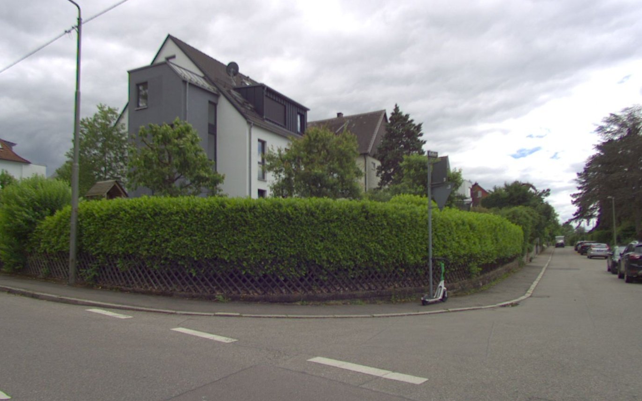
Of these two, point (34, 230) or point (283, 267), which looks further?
point (34, 230)

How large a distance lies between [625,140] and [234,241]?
224 feet

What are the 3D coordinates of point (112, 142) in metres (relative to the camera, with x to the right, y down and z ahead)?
(-12.13, -3.31, 26.77)

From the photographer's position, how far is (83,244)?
12776 millimetres

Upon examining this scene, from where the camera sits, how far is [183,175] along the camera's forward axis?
15.5m

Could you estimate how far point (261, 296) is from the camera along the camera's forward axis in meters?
10.8

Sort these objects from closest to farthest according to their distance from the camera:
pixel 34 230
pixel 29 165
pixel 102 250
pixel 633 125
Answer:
1. pixel 102 250
2. pixel 34 230
3. pixel 29 165
4. pixel 633 125

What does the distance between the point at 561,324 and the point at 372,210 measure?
4881 mm

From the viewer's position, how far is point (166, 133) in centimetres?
1478

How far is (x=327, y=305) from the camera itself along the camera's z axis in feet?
36.2

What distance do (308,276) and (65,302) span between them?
18.2 ft

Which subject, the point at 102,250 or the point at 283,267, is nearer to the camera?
the point at 283,267

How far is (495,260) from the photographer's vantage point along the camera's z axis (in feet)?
62.9

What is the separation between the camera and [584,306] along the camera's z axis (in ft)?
42.4

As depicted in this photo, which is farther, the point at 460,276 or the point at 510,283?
the point at 510,283

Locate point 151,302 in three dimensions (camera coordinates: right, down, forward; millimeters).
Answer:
(-3848, 2255, 10354)

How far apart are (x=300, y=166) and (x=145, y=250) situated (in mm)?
6964

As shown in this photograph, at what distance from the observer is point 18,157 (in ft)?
172

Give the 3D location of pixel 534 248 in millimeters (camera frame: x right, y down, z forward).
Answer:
(16498, 3646, 37313)

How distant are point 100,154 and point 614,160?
58482 mm

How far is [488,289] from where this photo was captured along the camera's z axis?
16680mm

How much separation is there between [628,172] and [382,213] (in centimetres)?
6234

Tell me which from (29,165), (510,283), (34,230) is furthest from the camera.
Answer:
(29,165)
